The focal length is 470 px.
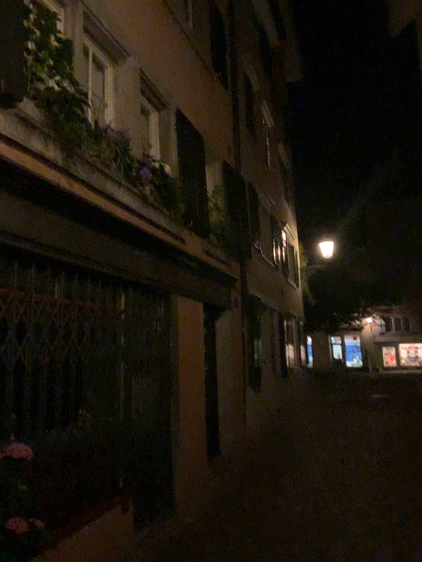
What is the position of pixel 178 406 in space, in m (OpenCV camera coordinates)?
(-0.33, 1.37, 4.89)

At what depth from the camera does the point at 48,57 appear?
3.19 m

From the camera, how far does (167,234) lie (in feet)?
15.0

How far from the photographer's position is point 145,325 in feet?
14.7

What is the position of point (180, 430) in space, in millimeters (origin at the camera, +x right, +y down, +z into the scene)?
(-310, 1616, 4867)

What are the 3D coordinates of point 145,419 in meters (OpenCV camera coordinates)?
(-0.60, 1.33, 4.30)

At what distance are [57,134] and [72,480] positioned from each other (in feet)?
7.77

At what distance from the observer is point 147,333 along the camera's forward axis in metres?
4.52

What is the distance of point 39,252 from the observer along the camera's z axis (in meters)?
2.96

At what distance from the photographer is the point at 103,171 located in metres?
3.76

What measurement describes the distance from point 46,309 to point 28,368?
1.31 ft

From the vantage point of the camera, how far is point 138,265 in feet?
13.7

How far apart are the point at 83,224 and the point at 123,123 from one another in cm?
161

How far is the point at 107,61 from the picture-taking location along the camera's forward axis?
4.49m

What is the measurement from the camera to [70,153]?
3318 mm
